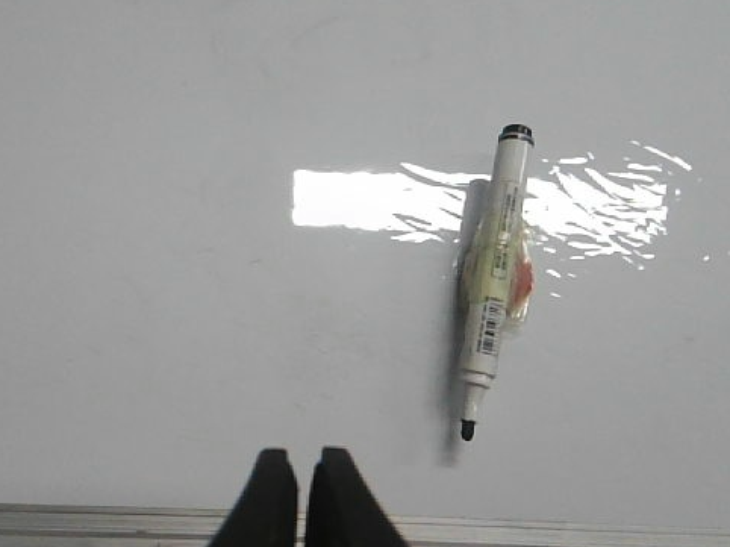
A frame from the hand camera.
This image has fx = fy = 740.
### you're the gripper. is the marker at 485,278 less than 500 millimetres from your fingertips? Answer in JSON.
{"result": true}

